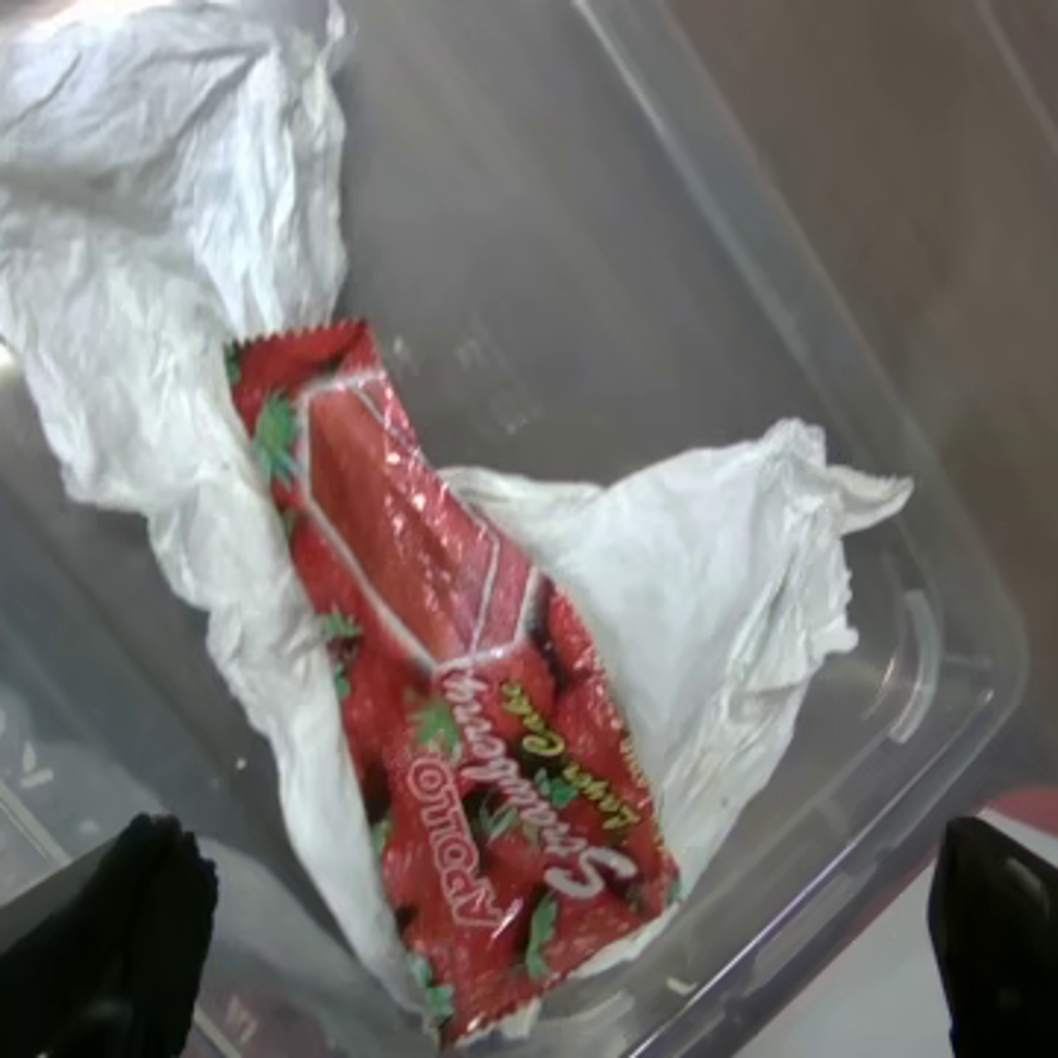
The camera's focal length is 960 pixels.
One person says the white tissue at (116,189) is left of the red snack wrapper in the camera view; another says right. Which word did the correct person use: right or left?
A: left
B: right
A: left
Using clock directions with 12 straight ahead, is the white tissue nearer 3 o'clock or 9 o'clock for someone in front of the camera facing it?
A: 3 o'clock
B: 9 o'clock
A: 3 o'clock
